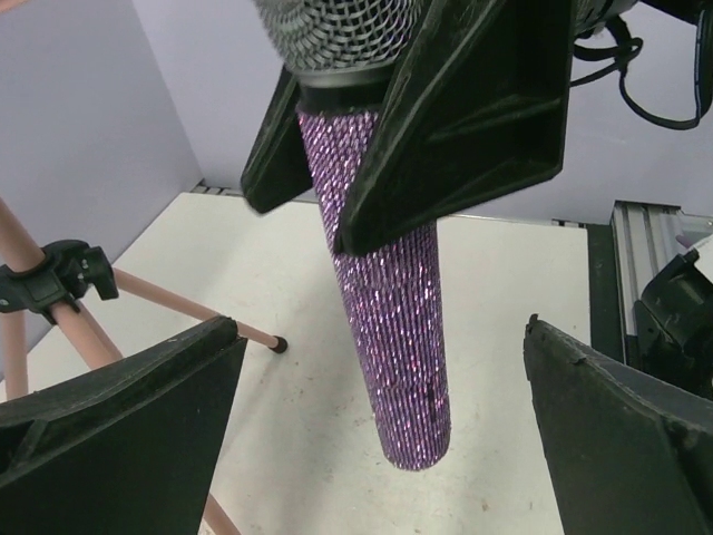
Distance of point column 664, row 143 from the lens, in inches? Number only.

25.0

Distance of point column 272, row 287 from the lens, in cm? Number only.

69.3

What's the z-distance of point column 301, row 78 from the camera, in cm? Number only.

13.6

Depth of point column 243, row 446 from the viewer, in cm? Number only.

51.9

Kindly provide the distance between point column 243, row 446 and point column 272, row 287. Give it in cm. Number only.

23.8

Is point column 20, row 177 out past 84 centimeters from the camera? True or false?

False

